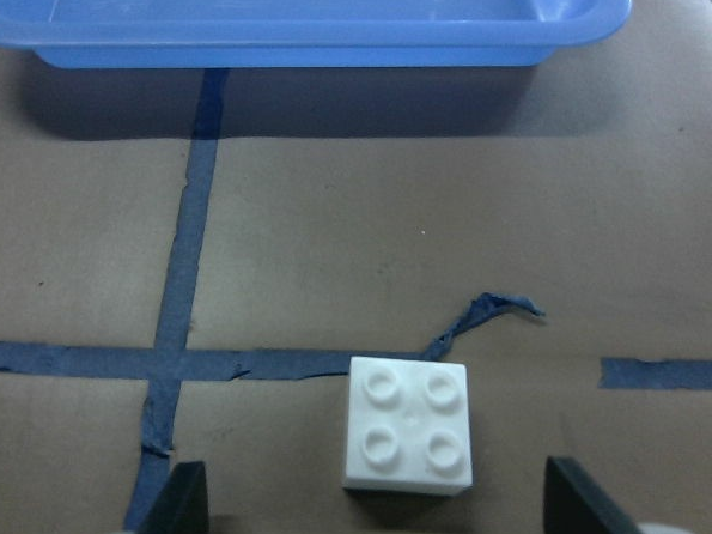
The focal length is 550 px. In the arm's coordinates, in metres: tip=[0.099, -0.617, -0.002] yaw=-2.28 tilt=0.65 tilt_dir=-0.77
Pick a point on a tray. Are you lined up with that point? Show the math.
Tray: at (78, 26)
Spot straight below the gripper: (373, 477)
Error right in the picture ≈ -0.103 m
Error up in the picture ≈ 0.145 m
Picture right, in the arm's axes = (cos(yaw), sin(yaw)) = (cos(-2.28), sin(-2.28)) = (-0.651, -0.759)
Picture up, in the arm's axes = (-sin(yaw), cos(yaw)) = (0.759, -0.651)
Move = error right · picture right + error up · picture up = -0.103 · (-0.651, -0.759) + 0.145 · (0.759, -0.651) = (0.177, -0.016) m
Goal = tip + move = (0.099, -0.617) + (0.177, -0.016) = (0.276, -0.633) m
Distance to move = √(0.177² + (-0.016)²) = 0.178 m
Lined up (within 0.02 m)? 0.178 ≥ 0.02, so no
